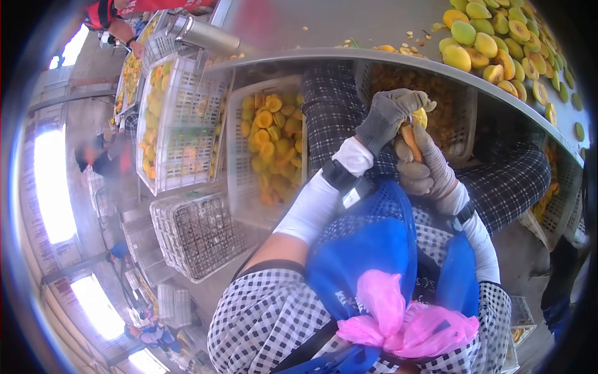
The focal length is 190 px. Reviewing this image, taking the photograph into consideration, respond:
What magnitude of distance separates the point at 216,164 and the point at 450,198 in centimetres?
82.0

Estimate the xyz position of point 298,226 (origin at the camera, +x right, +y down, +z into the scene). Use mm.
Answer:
(-14, 59, 318)

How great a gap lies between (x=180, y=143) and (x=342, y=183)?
62.2cm

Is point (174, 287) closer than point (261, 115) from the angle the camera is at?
No

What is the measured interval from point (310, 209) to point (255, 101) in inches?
22.30

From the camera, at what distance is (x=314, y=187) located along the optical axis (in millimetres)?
320

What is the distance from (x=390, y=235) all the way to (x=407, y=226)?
0.030 m

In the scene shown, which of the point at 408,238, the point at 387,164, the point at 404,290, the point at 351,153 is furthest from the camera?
the point at 387,164

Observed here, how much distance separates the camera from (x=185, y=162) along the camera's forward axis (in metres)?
0.639

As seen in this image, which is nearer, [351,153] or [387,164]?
[351,153]

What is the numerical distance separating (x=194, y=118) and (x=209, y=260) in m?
0.596

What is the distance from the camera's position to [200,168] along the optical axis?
72.6 centimetres

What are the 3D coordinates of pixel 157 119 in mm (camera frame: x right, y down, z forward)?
(-602, -291, 550)

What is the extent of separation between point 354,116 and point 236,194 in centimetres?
57.3

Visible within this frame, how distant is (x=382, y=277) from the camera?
0.429ft

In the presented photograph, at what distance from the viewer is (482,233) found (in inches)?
8.82

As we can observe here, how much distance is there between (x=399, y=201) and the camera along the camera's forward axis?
0.245 meters

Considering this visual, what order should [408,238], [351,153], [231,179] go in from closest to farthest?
1. [408,238]
2. [351,153]
3. [231,179]

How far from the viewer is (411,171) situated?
0.255 meters

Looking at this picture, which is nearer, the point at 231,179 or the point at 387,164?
the point at 387,164

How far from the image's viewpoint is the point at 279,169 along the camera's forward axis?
0.770 m

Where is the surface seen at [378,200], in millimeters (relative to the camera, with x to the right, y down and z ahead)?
(96, 12, 243)

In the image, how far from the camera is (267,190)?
859 mm
